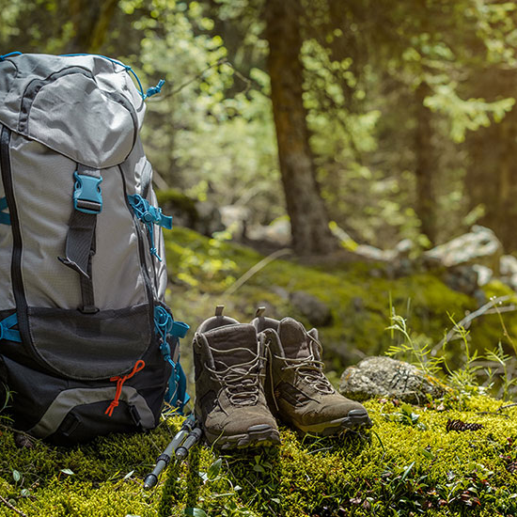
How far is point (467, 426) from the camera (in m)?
2.234
